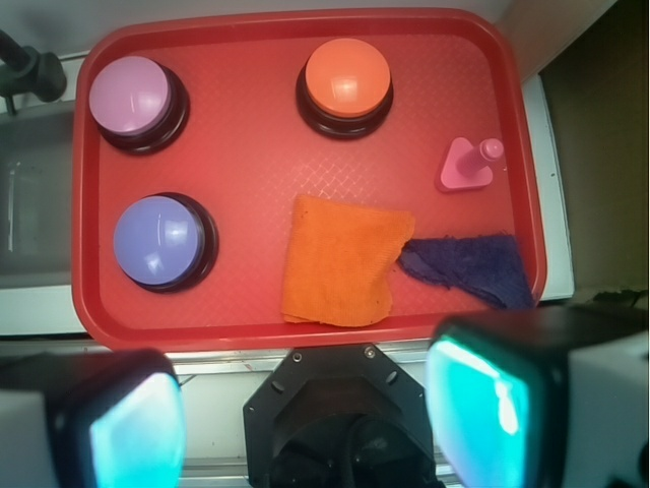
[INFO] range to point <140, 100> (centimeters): 26.6
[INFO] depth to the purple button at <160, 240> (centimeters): 25.4
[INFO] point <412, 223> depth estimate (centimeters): 28.7
